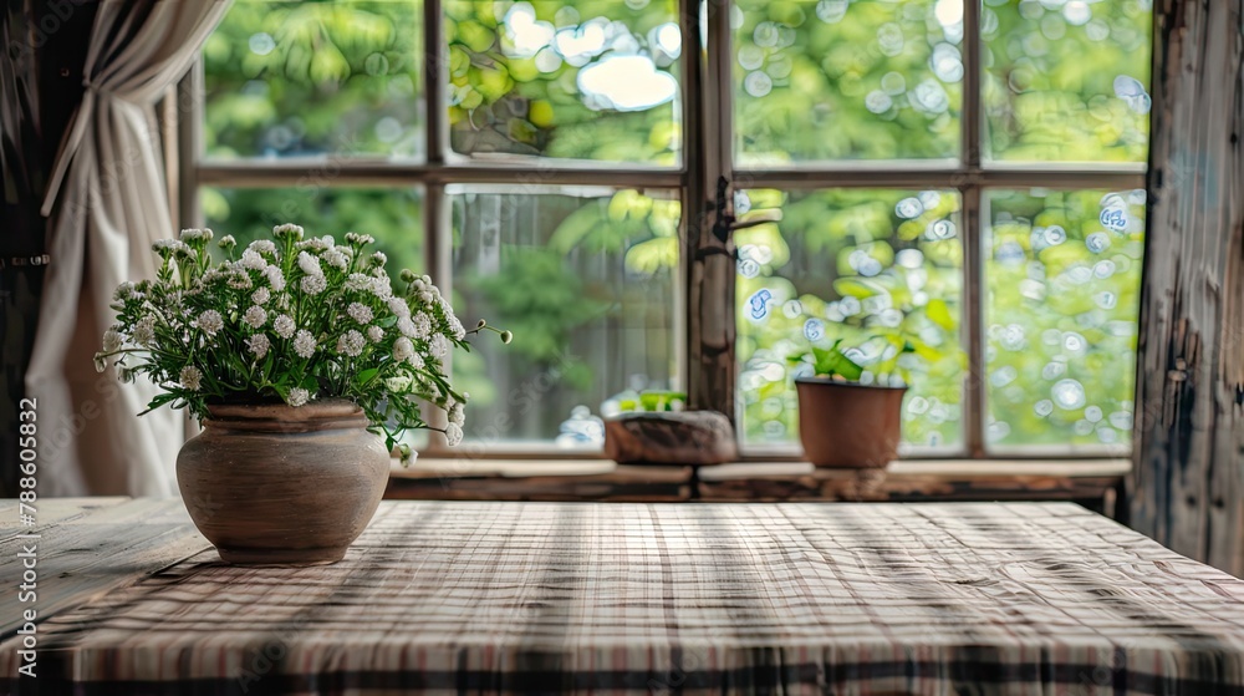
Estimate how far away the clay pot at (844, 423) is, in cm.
243.0
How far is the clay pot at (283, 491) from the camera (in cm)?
125.2
